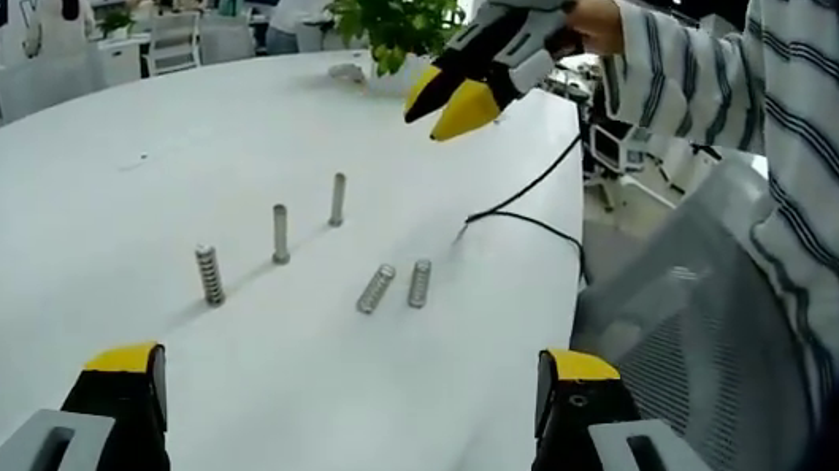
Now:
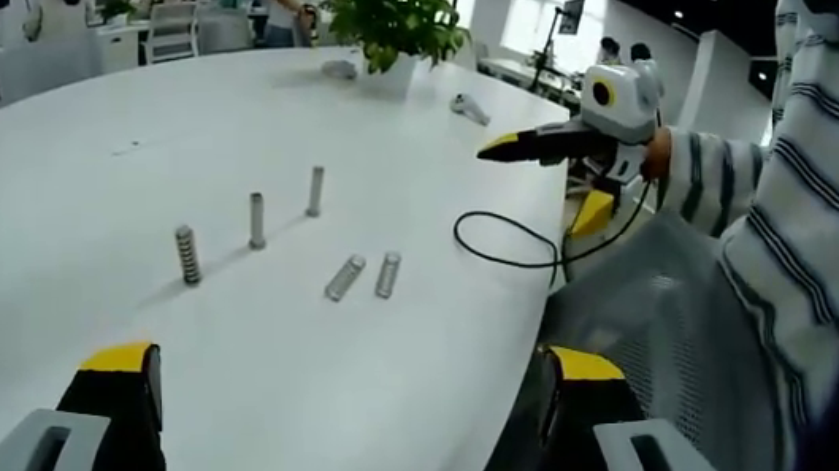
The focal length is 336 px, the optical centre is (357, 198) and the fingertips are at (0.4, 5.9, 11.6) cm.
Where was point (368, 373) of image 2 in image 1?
[409, 390]
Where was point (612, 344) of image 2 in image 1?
[638, 342]
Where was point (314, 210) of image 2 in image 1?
[337, 218]
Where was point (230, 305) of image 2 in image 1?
[256, 323]
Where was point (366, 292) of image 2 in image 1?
[398, 303]
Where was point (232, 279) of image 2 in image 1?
[257, 296]
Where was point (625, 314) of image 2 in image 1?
[653, 309]
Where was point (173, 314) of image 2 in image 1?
[195, 335]
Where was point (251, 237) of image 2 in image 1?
[275, 251]
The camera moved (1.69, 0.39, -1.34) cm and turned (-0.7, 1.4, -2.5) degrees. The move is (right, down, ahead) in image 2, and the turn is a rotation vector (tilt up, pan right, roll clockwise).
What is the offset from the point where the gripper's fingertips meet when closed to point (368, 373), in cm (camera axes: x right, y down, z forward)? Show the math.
In image 1: (409, 390)
Lens distortion: too large to triangulate
Depth ~ 22.4 cm
Right of the camera ~ 0.8 cm
Down from the camera ~ 12.9 cm
From the fingertips = (right, down, depth) - fingertips = (0.8, 12.9, 22.4) - (0.4, 5.9, 11.6) = (0.4, 7.0, 10.8) cm
Between the fingers? no
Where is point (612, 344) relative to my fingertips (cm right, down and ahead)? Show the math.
In image 1: (638, 342)
Lens distortion: too large to triangulate
Depth ~ 21.1 cm
Right of the camera ~ 22.6 cm
Down from the camera ~ 13.0 cm
From the fingertips = (right, down, depth) - fingertips = (22.6, 13.0, 21.1) - (0.4, 5.9, 11.6) = (22.2, 7.1, 9.5) cm
Between the fingers? no
